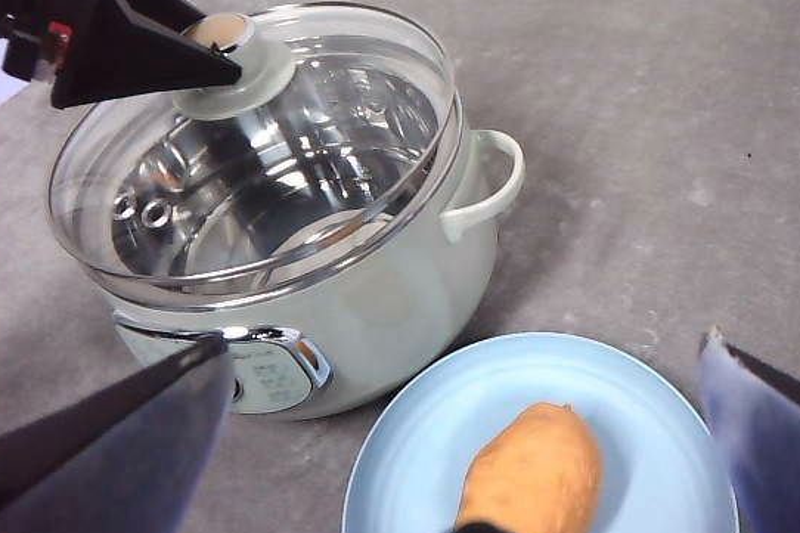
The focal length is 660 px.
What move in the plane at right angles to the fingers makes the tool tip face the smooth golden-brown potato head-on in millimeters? Right: 31mm, down: 156mm.
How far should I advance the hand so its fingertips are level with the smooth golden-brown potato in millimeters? Around 133mm.
